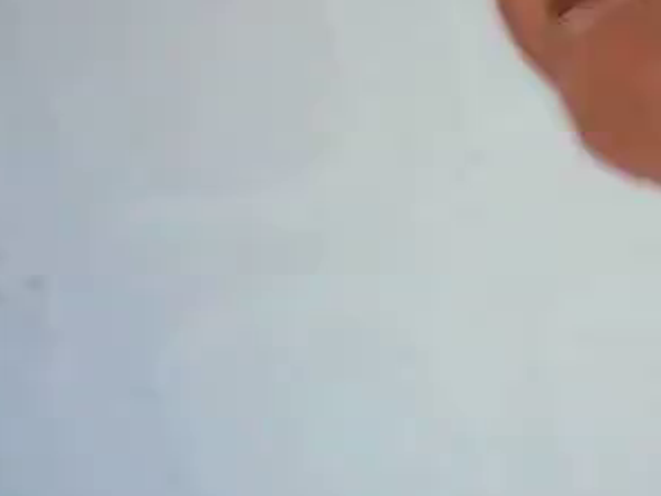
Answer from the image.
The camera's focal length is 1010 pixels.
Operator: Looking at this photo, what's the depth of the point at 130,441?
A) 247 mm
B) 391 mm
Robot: A
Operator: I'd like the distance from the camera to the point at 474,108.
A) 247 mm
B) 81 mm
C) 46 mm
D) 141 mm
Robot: A
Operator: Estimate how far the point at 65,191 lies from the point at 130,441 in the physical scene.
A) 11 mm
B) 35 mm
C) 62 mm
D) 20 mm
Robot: C
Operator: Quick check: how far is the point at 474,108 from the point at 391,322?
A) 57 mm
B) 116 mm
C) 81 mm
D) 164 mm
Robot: A
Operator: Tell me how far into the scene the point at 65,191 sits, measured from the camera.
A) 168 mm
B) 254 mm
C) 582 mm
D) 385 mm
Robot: B
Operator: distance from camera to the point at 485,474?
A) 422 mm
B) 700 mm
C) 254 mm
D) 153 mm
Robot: C
